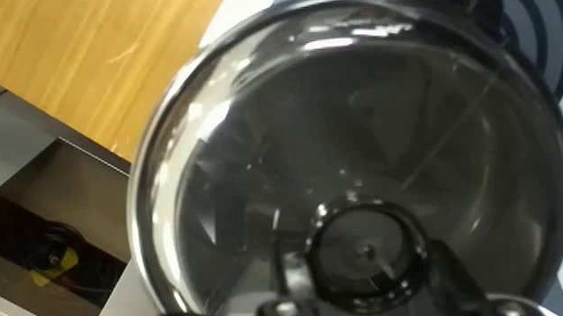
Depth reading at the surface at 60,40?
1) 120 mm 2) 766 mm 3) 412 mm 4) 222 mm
2)
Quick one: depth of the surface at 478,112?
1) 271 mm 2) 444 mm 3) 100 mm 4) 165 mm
4)
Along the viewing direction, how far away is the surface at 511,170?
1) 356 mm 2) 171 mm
2)
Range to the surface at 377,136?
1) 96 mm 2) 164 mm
2)
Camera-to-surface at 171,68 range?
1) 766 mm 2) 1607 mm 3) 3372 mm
1)
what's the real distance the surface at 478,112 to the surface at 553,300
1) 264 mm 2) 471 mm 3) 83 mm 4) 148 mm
4)
